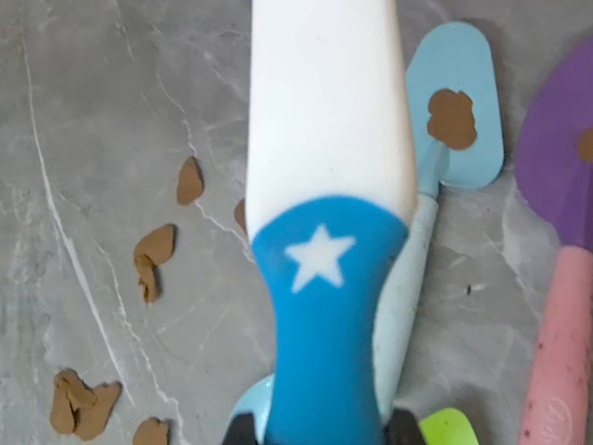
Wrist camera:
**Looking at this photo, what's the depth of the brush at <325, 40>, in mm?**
124 millimetres

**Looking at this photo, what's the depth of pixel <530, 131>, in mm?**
305 millimetres

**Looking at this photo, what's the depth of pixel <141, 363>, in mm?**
367 millimetres

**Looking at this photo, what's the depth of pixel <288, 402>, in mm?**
92 millimetres

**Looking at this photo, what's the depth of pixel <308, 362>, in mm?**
94 millimetres

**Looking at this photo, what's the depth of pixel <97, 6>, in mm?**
493 millimetres

